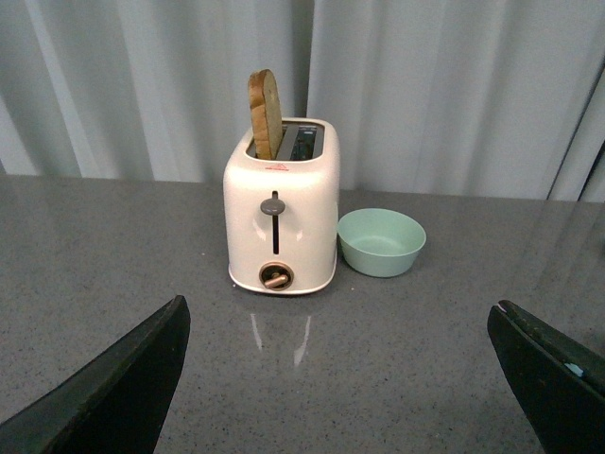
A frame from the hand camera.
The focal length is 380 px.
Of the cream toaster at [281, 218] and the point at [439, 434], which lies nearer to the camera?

The point at [439, 434] is nearer.

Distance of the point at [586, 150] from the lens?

Roughly 65.1 cm from the viewpoint.

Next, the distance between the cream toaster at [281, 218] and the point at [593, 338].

Around 37.1 cm.

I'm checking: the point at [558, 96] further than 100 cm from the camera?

no

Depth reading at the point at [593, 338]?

41.6 cm from the camera.

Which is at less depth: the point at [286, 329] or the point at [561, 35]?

The point at [286, 329] sits closer.

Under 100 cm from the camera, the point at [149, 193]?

yes

